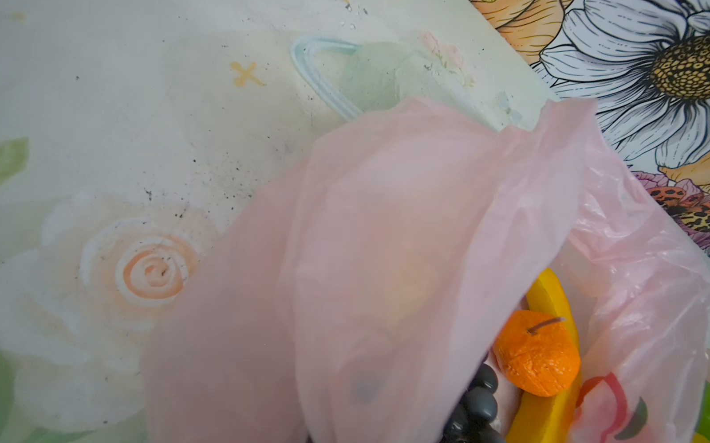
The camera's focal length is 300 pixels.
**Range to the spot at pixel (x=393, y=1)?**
31.9 centimetres.

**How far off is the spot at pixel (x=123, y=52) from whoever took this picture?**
16.6 centimetres.

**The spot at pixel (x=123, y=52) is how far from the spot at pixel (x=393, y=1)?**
26.7 centimetres.

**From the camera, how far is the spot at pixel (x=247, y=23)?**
21.5 centimetres.

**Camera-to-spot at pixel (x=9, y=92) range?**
13.5 centimetres.

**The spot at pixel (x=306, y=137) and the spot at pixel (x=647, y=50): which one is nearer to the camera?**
The spot at pixel (x=306, y=137).

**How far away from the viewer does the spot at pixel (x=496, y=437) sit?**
16.5 centimetres.

